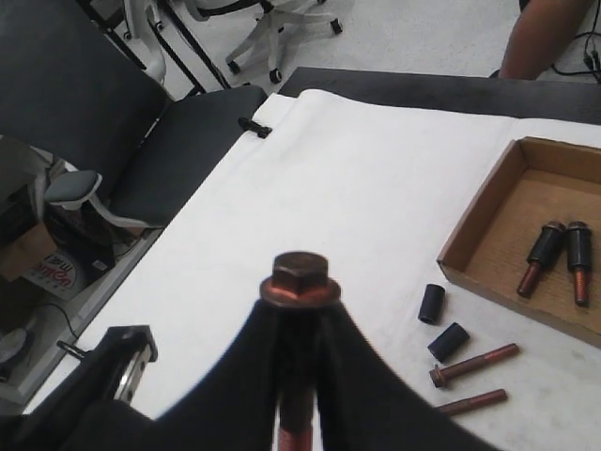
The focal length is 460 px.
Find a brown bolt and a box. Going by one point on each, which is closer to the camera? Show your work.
Brown bolt: at (441, 376), depth ~ 37.9 cm
Box: at (543, 180), depth ~ 45.5 cm
Comparison: 37.9 < 45.5
Closer to the camera: brown bolt
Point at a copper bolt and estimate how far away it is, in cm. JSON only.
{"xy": [468, 404], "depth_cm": 36.5}
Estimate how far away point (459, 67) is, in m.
1.686
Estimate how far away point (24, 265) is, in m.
1.706
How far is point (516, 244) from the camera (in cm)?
43.0
